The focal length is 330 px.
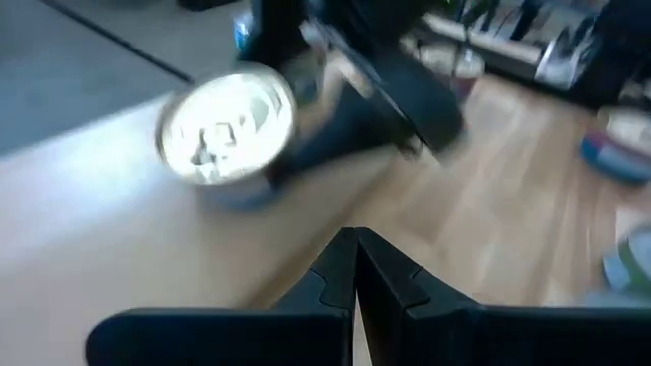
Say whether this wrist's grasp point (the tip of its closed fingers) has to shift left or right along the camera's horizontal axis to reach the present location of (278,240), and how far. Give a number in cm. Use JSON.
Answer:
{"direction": "left", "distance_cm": 4.1}

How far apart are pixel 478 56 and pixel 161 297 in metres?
0.556

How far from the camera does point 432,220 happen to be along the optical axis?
289 millimetres

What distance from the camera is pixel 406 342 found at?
58 mm

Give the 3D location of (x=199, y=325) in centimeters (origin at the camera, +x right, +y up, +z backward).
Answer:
(-1.4, -1.5, -3.5)

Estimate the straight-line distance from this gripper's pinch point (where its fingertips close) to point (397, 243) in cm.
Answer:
16.5

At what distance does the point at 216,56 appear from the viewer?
2.392m

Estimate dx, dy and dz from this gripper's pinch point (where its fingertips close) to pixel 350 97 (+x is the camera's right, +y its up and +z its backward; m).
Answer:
(0.001, 0.061, -0.046)

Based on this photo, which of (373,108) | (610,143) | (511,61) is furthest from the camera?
(511,61)

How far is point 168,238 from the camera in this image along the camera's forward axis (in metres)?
0.197

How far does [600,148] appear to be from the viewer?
358mm

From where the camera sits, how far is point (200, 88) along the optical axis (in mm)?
200

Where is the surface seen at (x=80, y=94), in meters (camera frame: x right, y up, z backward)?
(-1.425, 0.534, -1.881)

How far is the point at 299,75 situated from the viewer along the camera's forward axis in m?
0.283

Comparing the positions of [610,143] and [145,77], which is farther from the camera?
[145,77]

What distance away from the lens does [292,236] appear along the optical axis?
0.683 feet

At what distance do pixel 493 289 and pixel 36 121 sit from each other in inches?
86.26

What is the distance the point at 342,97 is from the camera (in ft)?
0.522

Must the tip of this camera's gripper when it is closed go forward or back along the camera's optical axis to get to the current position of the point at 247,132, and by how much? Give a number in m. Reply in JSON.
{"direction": "forward", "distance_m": 0.077}

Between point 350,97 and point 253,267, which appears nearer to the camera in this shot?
point 350,97

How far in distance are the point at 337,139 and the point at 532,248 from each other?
214 mm

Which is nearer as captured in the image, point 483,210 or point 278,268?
point 278,268

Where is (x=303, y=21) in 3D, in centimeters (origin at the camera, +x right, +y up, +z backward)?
(-1.7, 11.3, -22.6)

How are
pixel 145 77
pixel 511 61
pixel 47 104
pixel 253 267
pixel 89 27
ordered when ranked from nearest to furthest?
pixel 253 267
pixel 511 61
pixel 47 104
pixel 145 77
pixel 89 27

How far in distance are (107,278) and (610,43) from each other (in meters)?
0.597

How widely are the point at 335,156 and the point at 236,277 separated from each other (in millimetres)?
87

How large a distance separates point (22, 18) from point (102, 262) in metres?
3.406
